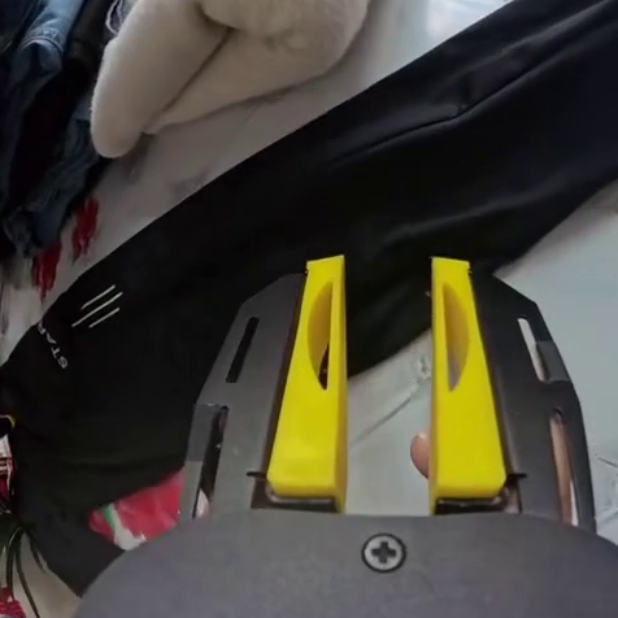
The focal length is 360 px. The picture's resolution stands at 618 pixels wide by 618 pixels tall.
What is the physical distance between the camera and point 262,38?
187mm

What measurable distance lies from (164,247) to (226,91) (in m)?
0.131

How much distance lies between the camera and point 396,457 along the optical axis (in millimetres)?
184

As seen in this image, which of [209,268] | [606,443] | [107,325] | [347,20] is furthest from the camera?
[107,325]

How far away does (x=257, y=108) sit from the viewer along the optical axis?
0.859 ft

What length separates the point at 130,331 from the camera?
12.43 inches

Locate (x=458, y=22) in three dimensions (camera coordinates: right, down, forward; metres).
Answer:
(0.090, -0.182, 0.173)

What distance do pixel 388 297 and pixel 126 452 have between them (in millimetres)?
284

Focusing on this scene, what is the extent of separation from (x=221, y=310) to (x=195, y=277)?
1.51 inches

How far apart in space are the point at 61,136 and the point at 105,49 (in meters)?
0.111

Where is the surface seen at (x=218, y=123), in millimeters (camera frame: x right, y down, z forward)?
(-83, -156, 288)

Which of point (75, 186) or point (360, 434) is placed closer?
point (360, 434)

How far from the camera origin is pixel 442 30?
0.179 m

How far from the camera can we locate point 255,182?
23.2cm

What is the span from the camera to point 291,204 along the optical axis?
0.214 meters

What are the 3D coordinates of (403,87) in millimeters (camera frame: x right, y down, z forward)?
(50, -125, 177)

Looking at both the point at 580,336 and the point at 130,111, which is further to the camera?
the point at 130,111

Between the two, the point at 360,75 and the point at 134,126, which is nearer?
the point at 360,75

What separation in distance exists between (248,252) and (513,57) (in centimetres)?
19.6

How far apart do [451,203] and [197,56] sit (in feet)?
0.645

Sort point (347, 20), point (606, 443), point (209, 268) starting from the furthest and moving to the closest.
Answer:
point (209, 268) > point (347, 20) > point (606, 443)

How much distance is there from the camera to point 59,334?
0.408 m

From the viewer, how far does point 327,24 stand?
17.6cm
